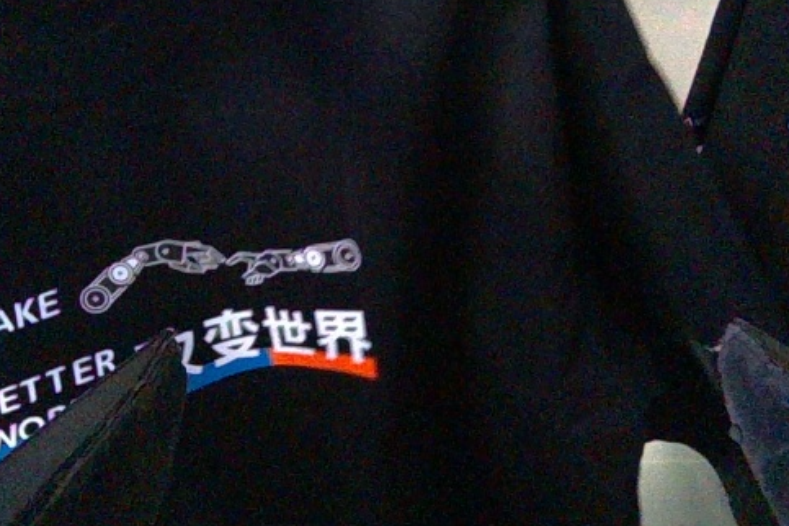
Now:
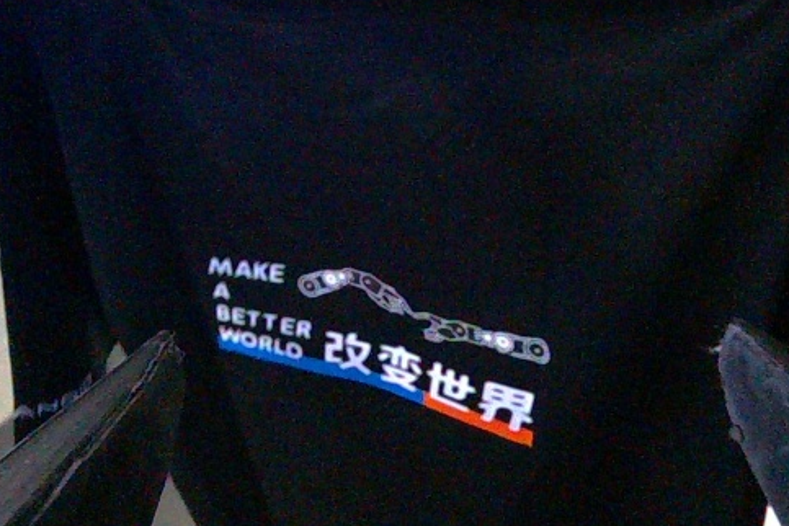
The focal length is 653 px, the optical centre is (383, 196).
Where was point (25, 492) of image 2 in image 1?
on the gripper
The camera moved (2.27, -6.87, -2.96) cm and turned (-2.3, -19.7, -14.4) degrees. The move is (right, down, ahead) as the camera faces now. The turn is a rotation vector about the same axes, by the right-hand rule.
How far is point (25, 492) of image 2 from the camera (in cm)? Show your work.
Same point in image 1: it moves with the camera, so can't triangulate
Estimated depth ≈ 6.7 cm
